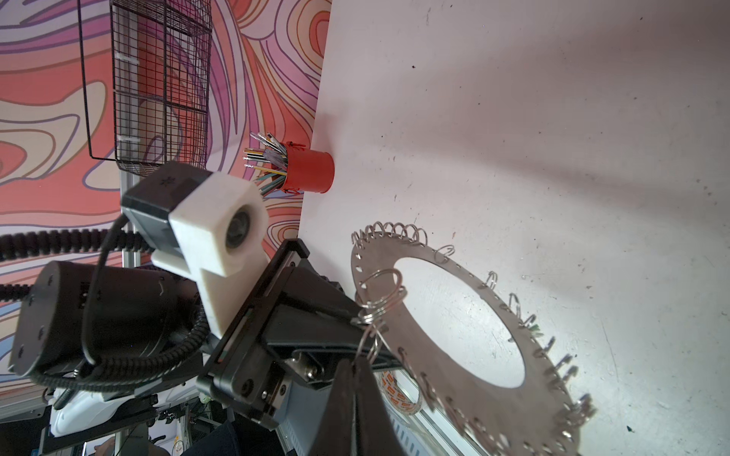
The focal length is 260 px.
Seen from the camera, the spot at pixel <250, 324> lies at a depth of 14.4 cm.
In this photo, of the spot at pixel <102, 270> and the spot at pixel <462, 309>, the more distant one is the spot at pixel <462, 309>.
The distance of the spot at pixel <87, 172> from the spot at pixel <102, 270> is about 50.8 cm.
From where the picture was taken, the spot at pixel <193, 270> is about 11.2 cm away.
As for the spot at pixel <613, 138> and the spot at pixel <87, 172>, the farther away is the spot at pixel <87, 172>.
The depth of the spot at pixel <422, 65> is 40.0 cm.
